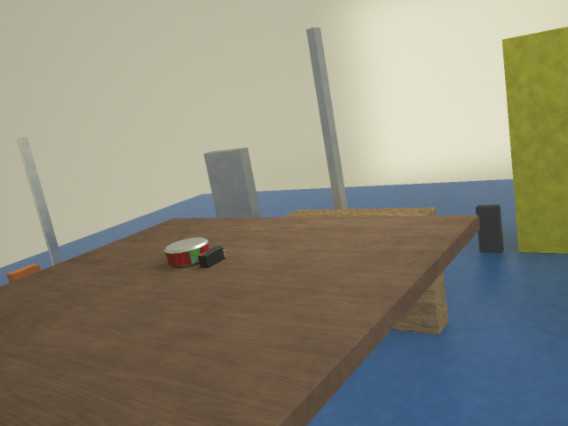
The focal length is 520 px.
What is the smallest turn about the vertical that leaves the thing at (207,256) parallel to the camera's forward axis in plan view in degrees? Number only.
34
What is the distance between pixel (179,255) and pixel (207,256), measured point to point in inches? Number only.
2.4
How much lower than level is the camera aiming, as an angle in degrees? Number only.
13
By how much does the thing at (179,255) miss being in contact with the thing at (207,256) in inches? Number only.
0.6
